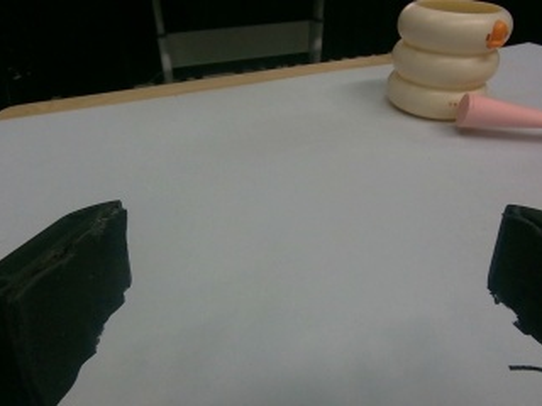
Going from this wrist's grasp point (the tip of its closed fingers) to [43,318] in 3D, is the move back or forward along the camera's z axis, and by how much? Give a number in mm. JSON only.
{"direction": "back", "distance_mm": 51}

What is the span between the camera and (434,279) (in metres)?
0.206

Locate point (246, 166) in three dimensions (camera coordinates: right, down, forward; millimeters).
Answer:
(-20, -30, 300)

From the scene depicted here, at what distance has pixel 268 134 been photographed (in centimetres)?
34.5

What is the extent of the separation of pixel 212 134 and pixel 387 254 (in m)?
0.200

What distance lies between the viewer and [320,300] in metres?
0.195

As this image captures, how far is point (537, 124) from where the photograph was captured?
325 millimetres

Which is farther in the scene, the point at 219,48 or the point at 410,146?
the point at 219,48

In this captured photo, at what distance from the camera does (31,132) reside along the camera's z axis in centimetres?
34.8

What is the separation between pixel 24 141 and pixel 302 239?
0.904 feet

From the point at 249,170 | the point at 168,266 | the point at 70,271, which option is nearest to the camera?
the point at 70,271

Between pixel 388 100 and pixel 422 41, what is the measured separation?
3.42 inches

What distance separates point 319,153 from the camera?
1.046ft

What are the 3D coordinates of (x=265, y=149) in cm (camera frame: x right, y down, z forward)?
(-0.5, -4.7, 32.2)

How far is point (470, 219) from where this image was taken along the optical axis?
0.811ft

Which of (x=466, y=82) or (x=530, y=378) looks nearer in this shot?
(x=530, y=378)

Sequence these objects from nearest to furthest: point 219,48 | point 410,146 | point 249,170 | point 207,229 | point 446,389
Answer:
point 446,389, point 207,229, point 249,170, point 410,146, point 219,48

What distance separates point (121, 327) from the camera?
7.19 inches

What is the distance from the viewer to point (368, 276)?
0.208m

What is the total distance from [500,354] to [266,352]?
0.360 ft

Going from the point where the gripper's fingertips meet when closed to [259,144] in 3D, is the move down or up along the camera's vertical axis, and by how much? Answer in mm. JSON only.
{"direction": "up", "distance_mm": 54}

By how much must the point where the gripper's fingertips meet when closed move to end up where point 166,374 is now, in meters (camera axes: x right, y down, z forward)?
(-0.057, 0.075, 0.052)

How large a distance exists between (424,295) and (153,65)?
174.0 cm

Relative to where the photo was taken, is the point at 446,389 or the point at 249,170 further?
the point at 249,170

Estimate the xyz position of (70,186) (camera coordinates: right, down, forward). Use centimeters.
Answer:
(-15.2, -1.2, 27.8)

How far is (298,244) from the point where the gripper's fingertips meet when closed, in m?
0.120

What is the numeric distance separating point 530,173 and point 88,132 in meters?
0.389
